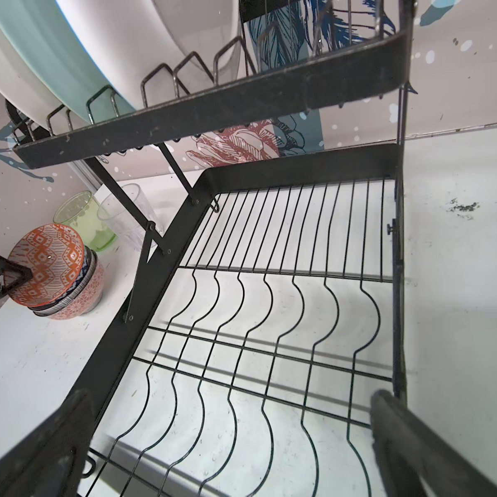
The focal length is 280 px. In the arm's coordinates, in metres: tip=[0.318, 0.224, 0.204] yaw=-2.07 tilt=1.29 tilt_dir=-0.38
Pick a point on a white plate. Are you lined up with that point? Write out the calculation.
White plate: pixel (132, 35)
Going straight down, the gripper lands at: (320, 485)
Offset right in the image ≈ -0.016 m
Offset up in the image ≈ 0.135 m
Image right, in the arm's axes = (cos(yaw), sin(yaw)) = (cos(-2.07), sin(-2.07)) = (-0.479, -0.878)
Image up, in the arm's axes = (-sin(yaw), cos(yaw)) = (0.878, -0.479)
Move = offset right × image right + offset up × image up = -0.016 × (-0.479, -0.878) + 0.135 × (0.878, -0.479) = (0.126, -0.051) m
Target = tip + move = (0.318, 0.224) + (0.126, -0.051) = (0.444, 0.173) m
Length of the move = √(0.126² + (-0.051)²) = 0.136 m
Lined up (within 0.02 m)? 0.136 ≥ 0.02, so no
